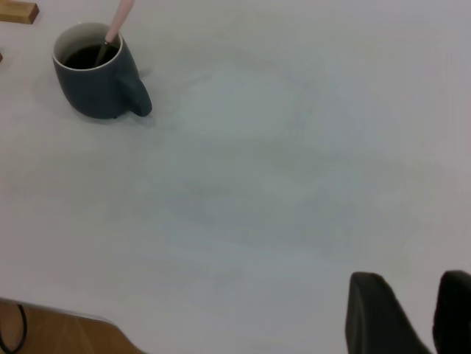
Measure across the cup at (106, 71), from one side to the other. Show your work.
True size ≈ 9.1 cm
Edge pixels: (63, 90), (134, 60)
Size in the image = √((134 − 63)² + (90 − 60)²) = 77 px
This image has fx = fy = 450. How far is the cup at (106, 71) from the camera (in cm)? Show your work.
Depth = focal length × true size ÷ size in the image = 450 × 9.1 ÷ 77 = 53.2 cm
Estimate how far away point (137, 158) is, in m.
0.555
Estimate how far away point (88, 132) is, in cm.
57.3
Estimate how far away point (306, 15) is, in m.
0.693
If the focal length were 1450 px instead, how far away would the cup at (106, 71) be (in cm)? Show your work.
Depth = focal length × true size ÷ size in the image = 1450 × 9.1 ÷ 77 = 171.4 cm
